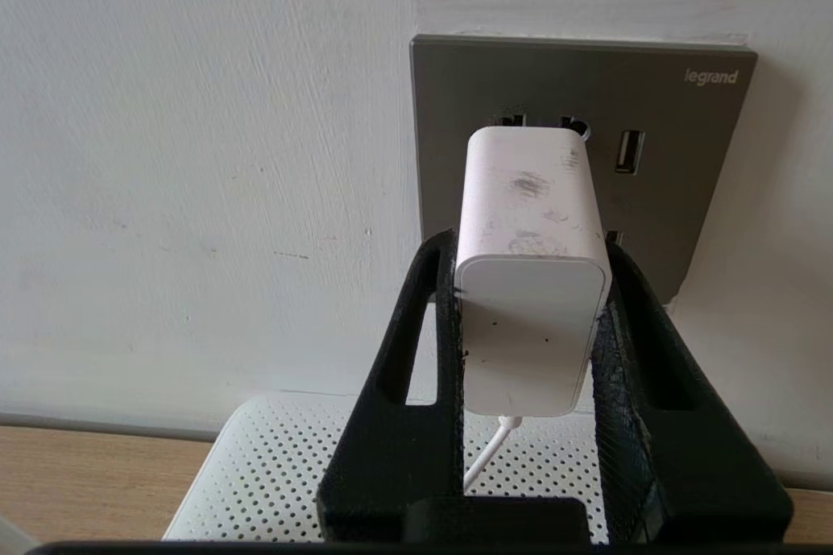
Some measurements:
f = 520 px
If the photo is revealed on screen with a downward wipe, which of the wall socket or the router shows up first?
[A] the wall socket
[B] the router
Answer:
[A] the wall socket
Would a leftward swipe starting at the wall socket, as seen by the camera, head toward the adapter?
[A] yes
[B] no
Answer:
[A] yes
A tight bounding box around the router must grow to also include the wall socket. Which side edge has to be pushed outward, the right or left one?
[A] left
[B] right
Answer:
[B] right
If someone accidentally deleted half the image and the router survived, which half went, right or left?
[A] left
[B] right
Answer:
[B] right
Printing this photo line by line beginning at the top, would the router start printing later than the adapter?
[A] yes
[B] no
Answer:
[A] yes
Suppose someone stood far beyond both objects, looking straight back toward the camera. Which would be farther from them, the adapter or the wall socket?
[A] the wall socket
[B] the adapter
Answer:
[B] the adapter
